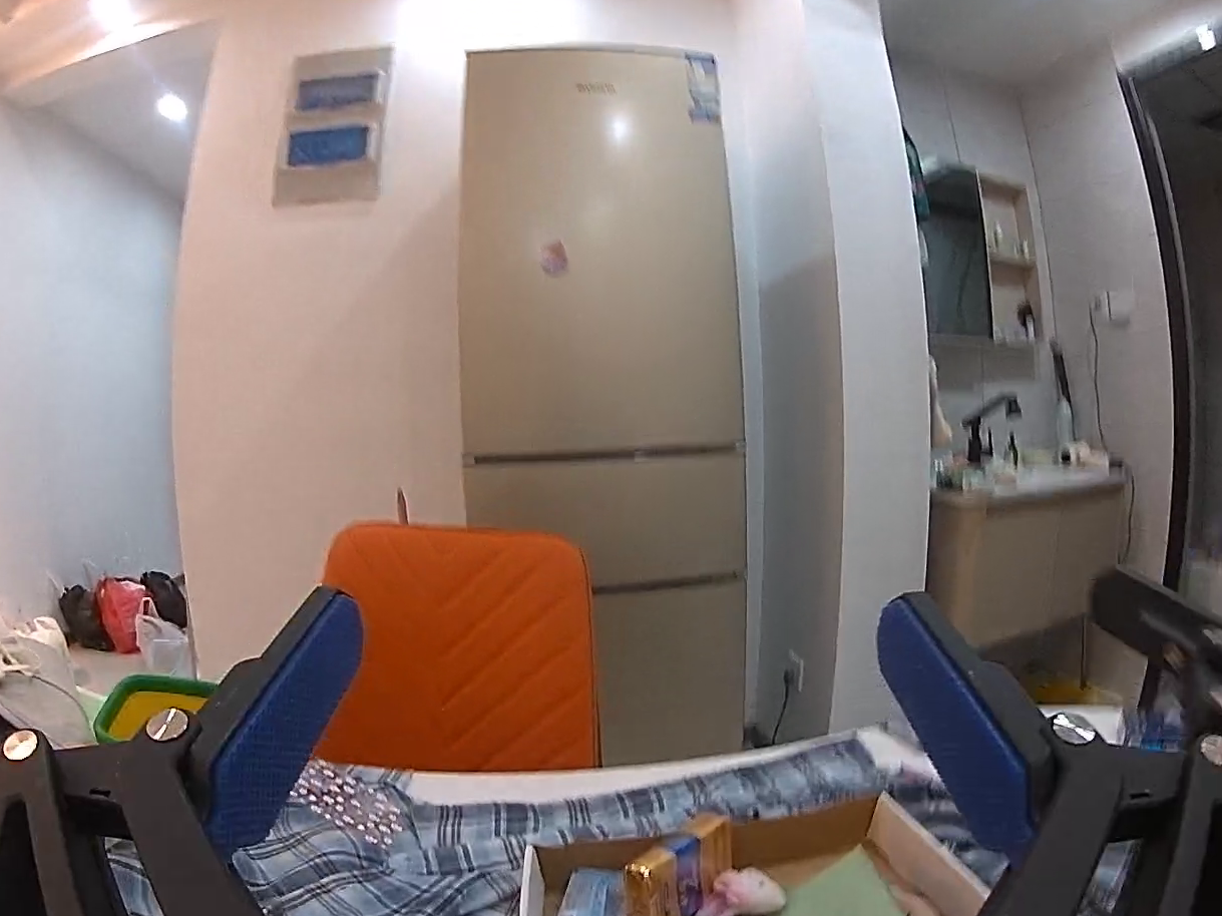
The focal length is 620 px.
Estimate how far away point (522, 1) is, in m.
1.580
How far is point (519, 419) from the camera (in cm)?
107.4
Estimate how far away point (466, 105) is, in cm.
105.8
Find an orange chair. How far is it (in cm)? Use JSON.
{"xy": [459, 649], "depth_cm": 64.4}
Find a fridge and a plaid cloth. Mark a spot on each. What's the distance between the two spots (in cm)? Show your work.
Fridge: pixel (604, 389), depth ≈ 109.6 cm
Plaid cloth: pixel (379, 900), depth ≈ 26.2 cm
Gap in the image plane ≈ 35.7 cm
Depth gap = 109.6 - 26.2 = 83.4 cm
Distance = √(gap in the image plane² + depth gap²) = √(35.7² + 83.4²) = 90.7 cm
